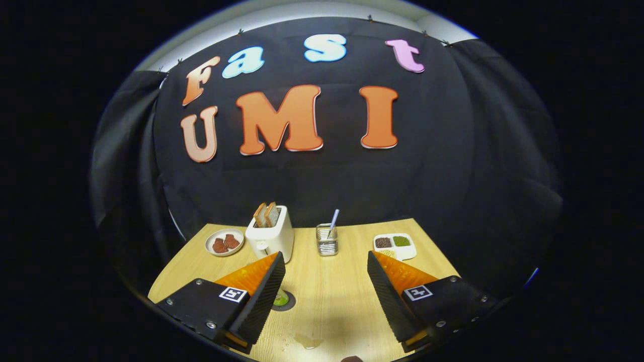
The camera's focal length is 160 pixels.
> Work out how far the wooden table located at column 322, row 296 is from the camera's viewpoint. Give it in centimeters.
33.2 cm
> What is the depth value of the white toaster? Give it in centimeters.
42.8 cm
